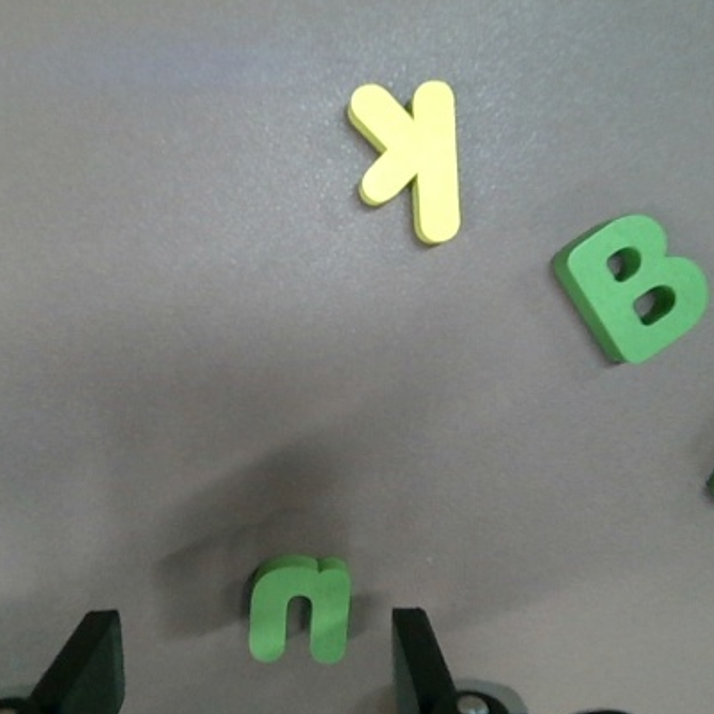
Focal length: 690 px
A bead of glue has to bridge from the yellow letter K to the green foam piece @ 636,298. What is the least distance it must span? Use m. 0.02
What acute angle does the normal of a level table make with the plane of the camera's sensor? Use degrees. 80
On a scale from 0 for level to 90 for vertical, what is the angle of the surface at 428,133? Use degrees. 1
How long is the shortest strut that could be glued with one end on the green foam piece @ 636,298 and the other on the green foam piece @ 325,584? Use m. 0.08
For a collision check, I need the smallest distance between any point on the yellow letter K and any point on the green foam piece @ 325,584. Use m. 0.07
